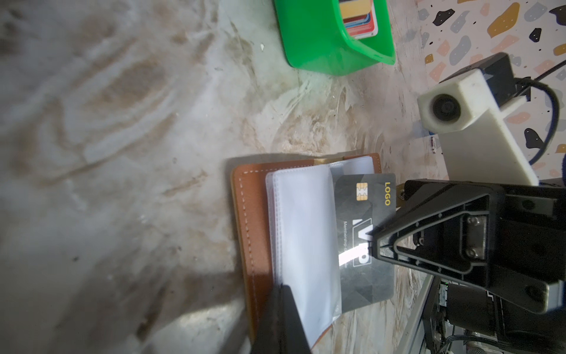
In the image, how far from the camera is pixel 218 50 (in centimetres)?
9.3

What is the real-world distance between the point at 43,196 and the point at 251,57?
98mm

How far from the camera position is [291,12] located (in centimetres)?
11.2

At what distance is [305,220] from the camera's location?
0.110 metres

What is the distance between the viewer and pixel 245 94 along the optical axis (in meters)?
0.101

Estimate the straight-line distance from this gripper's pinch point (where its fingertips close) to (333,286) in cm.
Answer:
4.7

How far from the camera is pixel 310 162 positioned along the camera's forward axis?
5.17 inches

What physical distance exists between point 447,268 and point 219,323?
5.82 inches

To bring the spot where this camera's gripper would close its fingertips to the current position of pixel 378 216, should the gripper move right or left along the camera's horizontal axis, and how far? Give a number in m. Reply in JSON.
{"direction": "right", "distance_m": 0.067}

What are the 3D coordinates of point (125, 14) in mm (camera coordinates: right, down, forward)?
(-53, -55, 69)

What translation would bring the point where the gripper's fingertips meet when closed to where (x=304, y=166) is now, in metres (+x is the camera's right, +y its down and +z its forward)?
(0.014, -0.060, 0.019)

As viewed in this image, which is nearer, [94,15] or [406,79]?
[94,15]

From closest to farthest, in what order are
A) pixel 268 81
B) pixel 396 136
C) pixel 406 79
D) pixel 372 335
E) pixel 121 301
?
1. pixel 121 301
2. pixel 268 81
3. pixel 372 335
4. pixel 396 136
5. pixel 406 79

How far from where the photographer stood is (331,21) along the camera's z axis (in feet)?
0.307

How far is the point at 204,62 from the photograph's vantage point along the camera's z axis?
0.087 metres

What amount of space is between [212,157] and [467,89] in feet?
0.522

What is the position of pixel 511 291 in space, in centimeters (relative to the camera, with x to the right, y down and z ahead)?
(14.3, 6.2, 12.2)

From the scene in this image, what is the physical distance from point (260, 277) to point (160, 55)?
3.75 inches

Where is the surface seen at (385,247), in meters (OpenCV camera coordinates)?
(0.071, 0.040, 0.134)

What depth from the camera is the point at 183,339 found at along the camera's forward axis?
72 millimetres

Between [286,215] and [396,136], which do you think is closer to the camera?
[286,215]

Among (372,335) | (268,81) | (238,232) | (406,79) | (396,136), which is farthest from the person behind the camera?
(406,79)

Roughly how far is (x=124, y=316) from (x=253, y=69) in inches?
4.39

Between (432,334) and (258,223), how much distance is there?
0.355 meters

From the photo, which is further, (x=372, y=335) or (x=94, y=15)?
(x=372, y=335)

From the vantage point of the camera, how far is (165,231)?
7.1cm

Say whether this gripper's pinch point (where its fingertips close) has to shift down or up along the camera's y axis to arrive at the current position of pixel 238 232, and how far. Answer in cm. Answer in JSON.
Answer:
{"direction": "up", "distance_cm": 3.0}
